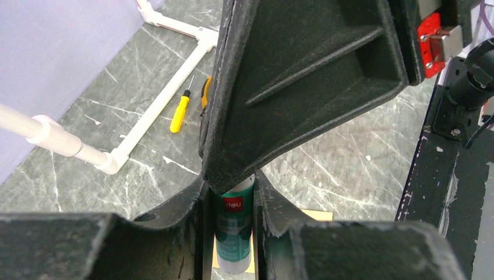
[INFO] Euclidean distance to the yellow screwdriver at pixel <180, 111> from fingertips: 40.9 centimetres.
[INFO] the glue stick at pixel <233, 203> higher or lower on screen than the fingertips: Lower.
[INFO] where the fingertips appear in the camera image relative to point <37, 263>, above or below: Above.
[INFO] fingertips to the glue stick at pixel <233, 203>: 3.1 centimetres.
